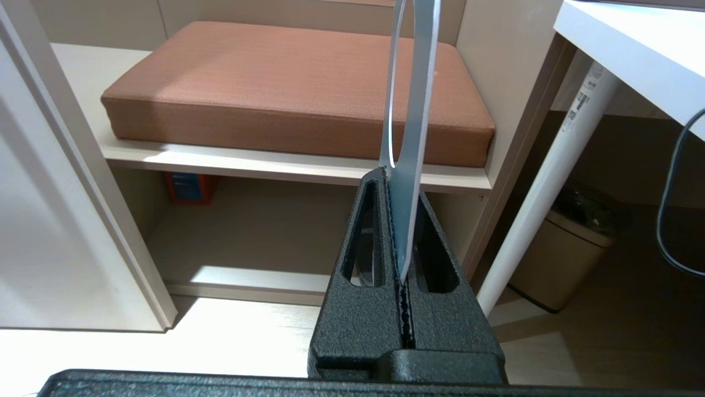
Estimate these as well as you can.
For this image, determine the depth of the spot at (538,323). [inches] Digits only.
35.7

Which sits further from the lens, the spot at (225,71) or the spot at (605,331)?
spot at (605,331)

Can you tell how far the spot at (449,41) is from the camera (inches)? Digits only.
36.1

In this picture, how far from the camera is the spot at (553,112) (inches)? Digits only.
21.1

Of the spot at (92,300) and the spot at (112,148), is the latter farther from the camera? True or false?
false

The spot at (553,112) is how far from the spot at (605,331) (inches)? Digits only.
27.6

